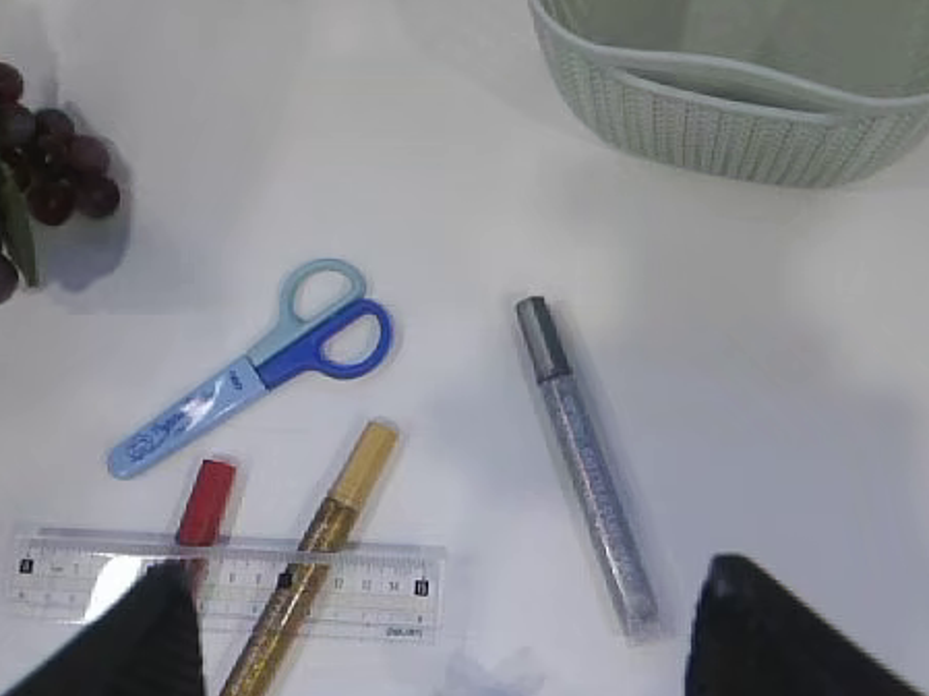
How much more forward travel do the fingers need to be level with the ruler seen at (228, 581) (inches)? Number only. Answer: 8.3
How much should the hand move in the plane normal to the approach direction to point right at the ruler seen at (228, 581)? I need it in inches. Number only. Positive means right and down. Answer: (-2.9, 5.9)
